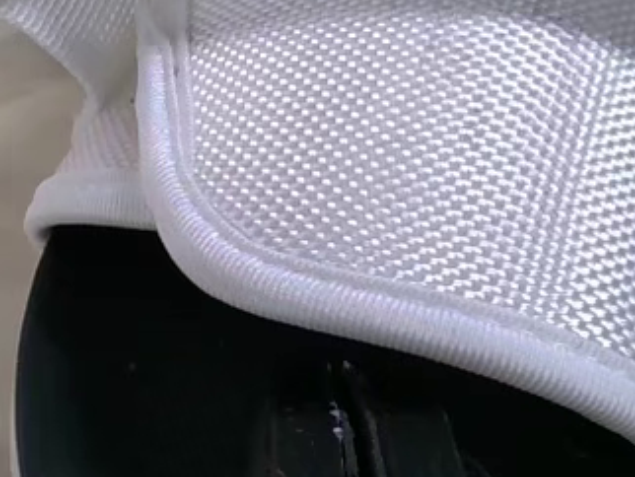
(1) Give me the depth of the spot at (247, 186).
Solution: around 3.4 inches
(2) If I drew a straight line from the spot at (344, 204) to the spot at (377, 89), how long would it be?
Solution: around 0.6 inches
(3) What's the distance from my viewpoint to the spot at (564, 341)?
Solution: around 3.0 inches
(4) Find the distance between the spot at (377, 89) and the camera.
Solution: around 3.6 inches
